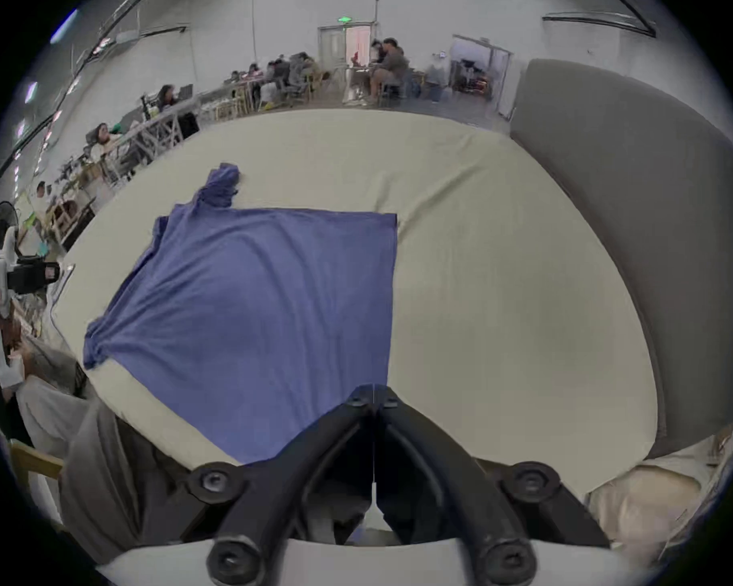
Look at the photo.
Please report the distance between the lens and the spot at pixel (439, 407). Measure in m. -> Roughly 0.217 m.
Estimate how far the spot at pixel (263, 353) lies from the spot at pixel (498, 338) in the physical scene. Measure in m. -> That's roughly 0.294 m.
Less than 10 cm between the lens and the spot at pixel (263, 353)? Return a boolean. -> false
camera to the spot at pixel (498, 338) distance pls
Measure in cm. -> I'd say 26.1 cm.
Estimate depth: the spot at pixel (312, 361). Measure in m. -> It's roughly 0.247 m from the lens.
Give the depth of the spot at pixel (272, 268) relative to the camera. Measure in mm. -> The spot at pixel (272, 268) sits about 317 mm away.
